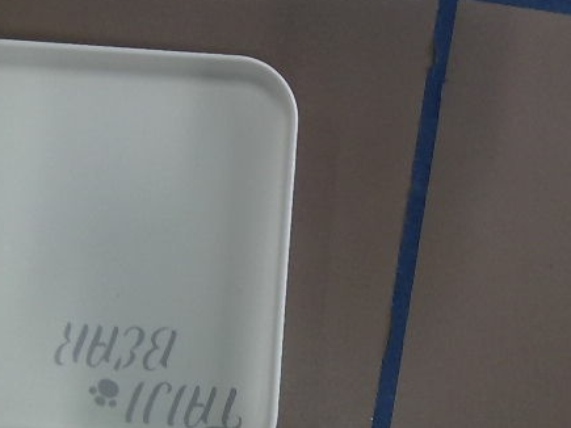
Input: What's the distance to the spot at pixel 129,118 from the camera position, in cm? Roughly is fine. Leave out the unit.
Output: 34
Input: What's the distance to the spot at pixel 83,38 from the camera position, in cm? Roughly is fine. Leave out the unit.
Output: 34
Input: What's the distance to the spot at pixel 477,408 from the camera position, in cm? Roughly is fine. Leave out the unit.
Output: 34
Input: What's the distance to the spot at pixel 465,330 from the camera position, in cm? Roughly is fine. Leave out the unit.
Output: 34
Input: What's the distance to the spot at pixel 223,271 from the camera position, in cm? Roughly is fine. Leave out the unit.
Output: 34
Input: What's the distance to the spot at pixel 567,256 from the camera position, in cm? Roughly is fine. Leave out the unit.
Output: 34
